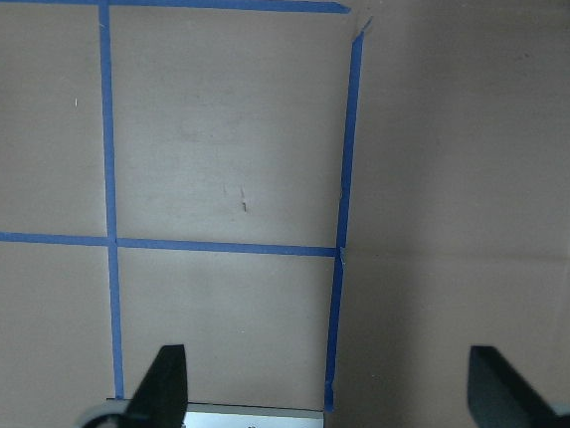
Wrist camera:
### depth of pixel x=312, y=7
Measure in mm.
I'd estimate 424 millimeters.

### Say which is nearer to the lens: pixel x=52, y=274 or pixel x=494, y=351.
Pixel x=494, y=351 is closer to the camera.

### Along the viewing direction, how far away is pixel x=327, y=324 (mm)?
Roughly 504 millimeters from the viewpoint.

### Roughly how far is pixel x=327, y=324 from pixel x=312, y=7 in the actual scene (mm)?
That's roughly 320 millimeters.

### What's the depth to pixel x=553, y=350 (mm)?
Close to 509 millimeters.

